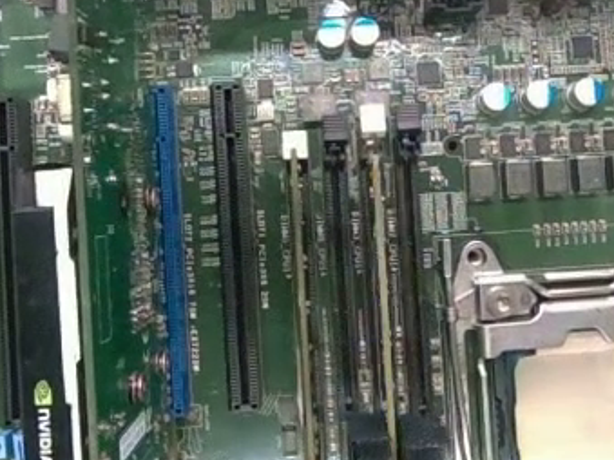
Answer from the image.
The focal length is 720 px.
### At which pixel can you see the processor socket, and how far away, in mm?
(587, 388), 200 mm

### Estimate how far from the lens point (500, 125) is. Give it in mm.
204

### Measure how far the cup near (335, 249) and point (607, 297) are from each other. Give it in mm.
No cup visible.

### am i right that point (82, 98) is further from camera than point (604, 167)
No.

